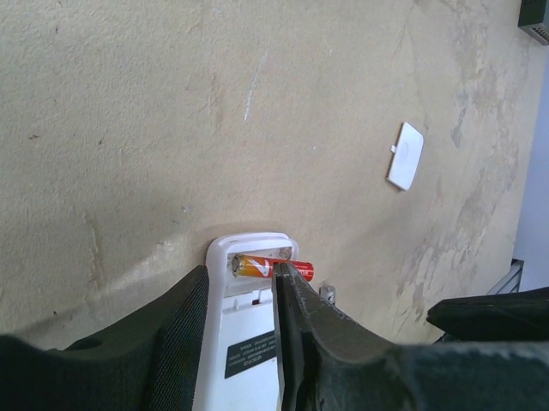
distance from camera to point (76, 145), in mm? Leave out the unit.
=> 128
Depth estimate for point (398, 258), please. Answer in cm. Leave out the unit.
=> 33.2
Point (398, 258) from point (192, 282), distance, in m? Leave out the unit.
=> 0.256
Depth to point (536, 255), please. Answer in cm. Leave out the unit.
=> 69.4
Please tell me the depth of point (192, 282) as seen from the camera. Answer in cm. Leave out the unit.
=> 11.7
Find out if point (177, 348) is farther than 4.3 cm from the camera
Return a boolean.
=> true
